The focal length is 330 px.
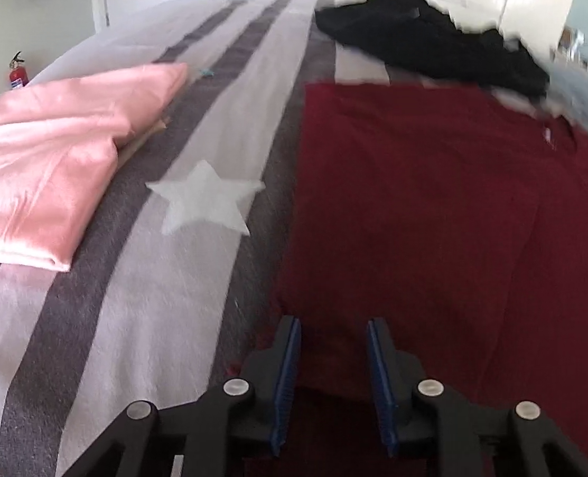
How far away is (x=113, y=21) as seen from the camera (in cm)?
165.2

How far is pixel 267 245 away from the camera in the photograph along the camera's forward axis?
158 millimetres

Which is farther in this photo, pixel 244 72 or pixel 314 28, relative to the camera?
pixel 314 28

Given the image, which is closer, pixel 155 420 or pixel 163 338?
pixel 155 420

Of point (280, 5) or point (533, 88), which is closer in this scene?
point (533, 88)

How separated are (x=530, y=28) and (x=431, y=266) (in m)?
1.761

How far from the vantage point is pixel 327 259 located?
5.73 inches

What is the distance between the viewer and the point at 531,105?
0.320 meters

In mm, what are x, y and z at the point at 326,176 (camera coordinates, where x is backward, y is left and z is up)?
(-181, -18, 35)

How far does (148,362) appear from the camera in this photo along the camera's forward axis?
0.384 ft

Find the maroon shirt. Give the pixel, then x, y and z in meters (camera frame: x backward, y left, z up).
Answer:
[474,221], at (-0.163, -0.101, 0.010)

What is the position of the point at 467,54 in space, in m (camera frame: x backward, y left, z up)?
(-0.311, -0.206, 0.230)

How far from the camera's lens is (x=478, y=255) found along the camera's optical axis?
147 mm

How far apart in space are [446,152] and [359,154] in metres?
0.069

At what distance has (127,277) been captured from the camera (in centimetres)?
14.3

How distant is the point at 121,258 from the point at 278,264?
0.081 m

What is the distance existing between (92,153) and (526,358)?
0.265m

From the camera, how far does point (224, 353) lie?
12.3 centimetres

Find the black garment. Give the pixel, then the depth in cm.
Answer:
(427, 37), 32.3 cm

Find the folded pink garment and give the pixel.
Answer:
(41, 179)
